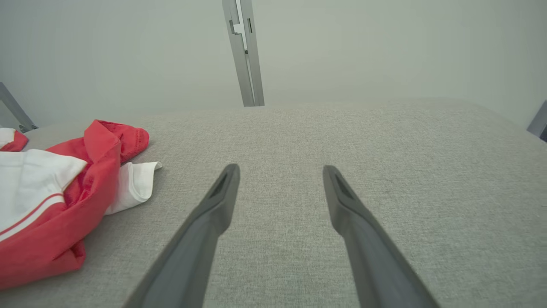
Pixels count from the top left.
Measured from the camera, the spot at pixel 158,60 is 674 mm away.
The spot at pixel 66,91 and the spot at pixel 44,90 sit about 101 mm from each other.
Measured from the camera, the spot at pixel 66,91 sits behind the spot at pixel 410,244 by 599 mm.
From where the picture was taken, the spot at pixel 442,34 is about 565 mm away.
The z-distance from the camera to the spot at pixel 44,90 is 769 mm.
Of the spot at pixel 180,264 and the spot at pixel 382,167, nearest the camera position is the spot at pixel 180,264.
